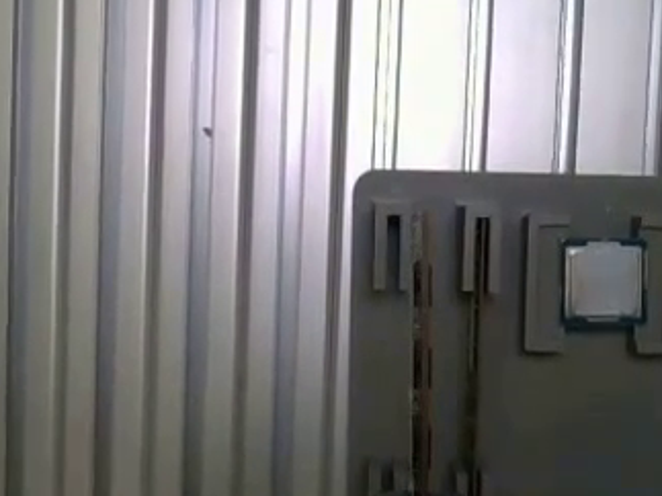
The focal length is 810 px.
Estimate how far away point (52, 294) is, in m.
0.353
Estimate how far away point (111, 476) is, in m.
0.357
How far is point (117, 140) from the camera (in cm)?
35.0
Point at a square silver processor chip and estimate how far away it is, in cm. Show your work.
Pixel: (601, 269)
Opposite edges: (604, 240), (604, 324)
Apparent size = 324 − 240 = 84 px
Real size ≈ 3.5 cm
Distance from the camera = focal length × real size ÷ apparent size = 810 × 3.5 ÷ 84 = 33.8 cm
